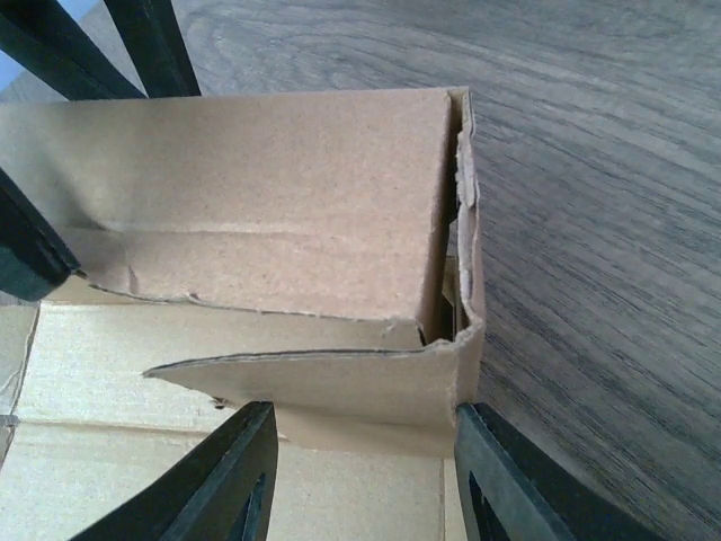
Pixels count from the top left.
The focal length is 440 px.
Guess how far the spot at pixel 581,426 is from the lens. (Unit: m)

The spot at pixel 581,426 sits about 0.133 meters away.

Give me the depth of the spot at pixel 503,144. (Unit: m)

Somewhere near 0.192 meters.

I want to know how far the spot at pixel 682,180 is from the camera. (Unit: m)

About 0.154 meters from the camera.

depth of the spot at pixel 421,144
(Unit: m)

0.079 meters from the camera.

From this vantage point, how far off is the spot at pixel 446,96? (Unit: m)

About 0.083 meters from the camera.

